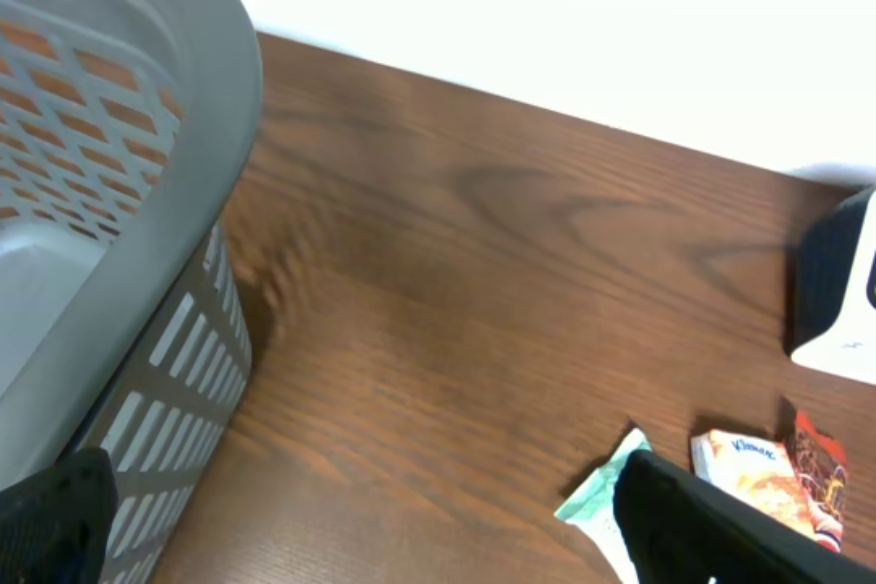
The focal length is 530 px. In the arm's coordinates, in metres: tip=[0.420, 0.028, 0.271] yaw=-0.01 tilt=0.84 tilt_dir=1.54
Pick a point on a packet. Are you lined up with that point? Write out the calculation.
Packet: pixel (815, 448)
Spot straight below the gripper: (347, 498)
Error right in the picture ≈ 0.311 m
Error up in the picture ≈ 0.032 m
Picture right, in the arm's axes = (cos(yaw), sin(yaw)) = (cos(-0.01), sin(-0.01)) = (1.000, -0.010)
Picture up, in the arm's axes = (-sin(yaw), cos(yaw)) = (0.010, 1.000)
Move = error right × picture right + error up × picture up = 0.311 × (1.000, -0.010) + 0.032 × (0.010, 1.000) = (0.311, 0.029) m
Goal = tip + move = (0.420, 0.028) + (0.311, 0.029) = (0.731, 0.057) m
Distance to move = √(0.311² + 0.029²) = 0.312 m
Lined up (within 0.02 m)? 0.312 ≥ 0.02, so no
